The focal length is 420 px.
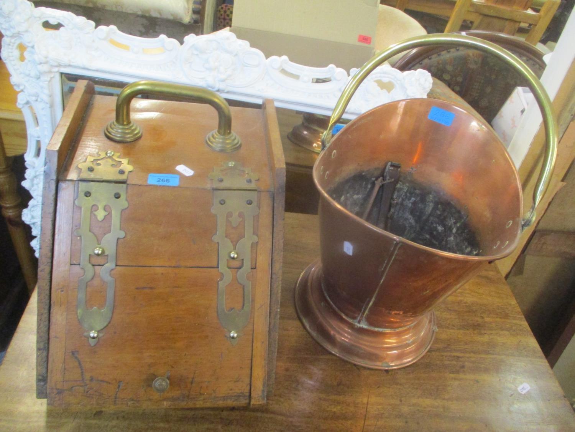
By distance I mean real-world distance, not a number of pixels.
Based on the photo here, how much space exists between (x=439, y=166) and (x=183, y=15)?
4.71 ft

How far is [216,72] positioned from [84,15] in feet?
3.82

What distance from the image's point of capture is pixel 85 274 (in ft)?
1.87

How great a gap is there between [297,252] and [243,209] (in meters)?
0.35

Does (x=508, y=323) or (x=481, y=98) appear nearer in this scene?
(x=508, y=323)

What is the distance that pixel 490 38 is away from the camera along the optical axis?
1.31 metres

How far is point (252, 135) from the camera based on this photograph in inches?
28.4

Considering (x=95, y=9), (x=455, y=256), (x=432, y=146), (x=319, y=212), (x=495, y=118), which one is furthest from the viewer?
(x=95, y=9)

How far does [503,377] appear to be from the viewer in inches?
29.6

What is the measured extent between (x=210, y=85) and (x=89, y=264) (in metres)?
0.43

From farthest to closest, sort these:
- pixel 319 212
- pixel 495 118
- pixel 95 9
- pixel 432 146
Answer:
pixel 95 9
pixel 495 118
pixel 432 146
pixel 319 212

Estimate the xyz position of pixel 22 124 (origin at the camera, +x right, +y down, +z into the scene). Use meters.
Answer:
(-0.68, -0.23, 1.08)

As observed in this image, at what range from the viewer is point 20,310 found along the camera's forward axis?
1.33m

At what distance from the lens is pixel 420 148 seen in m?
0.77

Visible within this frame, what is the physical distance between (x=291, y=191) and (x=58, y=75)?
25.9 inches

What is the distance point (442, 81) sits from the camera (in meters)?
1.33

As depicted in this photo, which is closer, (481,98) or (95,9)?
(481,98)

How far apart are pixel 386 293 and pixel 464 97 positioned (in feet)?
3.21

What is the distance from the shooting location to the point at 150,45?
81 centimetres

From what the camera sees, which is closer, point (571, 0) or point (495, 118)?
point (495, 118)

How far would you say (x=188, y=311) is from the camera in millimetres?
598

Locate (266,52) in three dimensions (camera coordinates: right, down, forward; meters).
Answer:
(-0.05, -0.36, 0.92)

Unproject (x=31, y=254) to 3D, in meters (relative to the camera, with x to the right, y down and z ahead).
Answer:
(-0.74, 0.11, 1.20)
